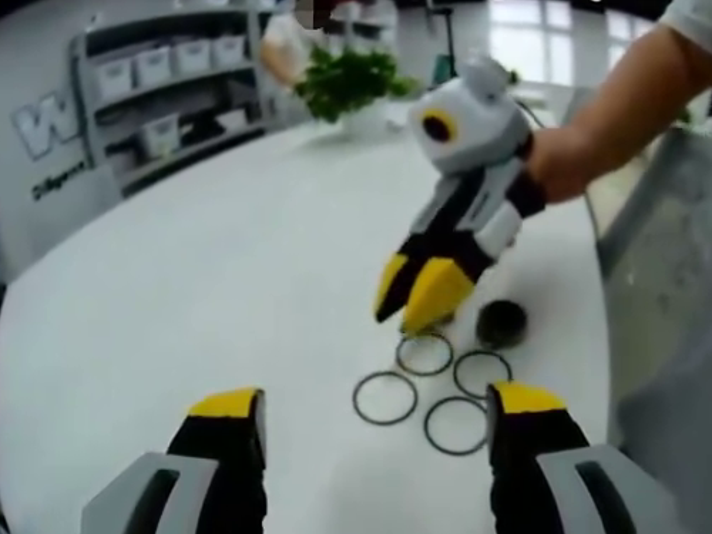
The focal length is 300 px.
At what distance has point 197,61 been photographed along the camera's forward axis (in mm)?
1572

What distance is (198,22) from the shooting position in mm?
1533

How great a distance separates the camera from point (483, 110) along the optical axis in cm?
16.6

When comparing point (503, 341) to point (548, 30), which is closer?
point (503, 341)

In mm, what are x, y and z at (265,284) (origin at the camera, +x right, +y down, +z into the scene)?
(-98, 19, 320)

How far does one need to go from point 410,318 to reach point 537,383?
0.112 metres

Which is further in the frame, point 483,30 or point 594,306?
point 483,30

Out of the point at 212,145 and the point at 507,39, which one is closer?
the point at 212,145

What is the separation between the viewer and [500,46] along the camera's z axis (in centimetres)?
312.6

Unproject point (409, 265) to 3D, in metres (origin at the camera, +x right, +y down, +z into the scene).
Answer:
(0.036, -0.001, 0.204)

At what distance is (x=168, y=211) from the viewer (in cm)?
58.4

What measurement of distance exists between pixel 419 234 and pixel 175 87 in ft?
8.645

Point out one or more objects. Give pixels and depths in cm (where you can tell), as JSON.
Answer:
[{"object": "plant", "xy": [348, 79], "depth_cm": 71.5}, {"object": "rings", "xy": [457, 426]}, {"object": "wheel", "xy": [501, 322], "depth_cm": 20.7}]

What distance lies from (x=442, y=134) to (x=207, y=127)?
2457 mm

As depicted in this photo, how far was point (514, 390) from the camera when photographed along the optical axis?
3.62 inches

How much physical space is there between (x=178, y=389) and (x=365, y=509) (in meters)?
0.175

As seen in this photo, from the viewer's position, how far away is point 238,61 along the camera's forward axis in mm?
1806

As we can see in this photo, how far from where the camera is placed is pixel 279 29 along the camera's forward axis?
3.921 ft
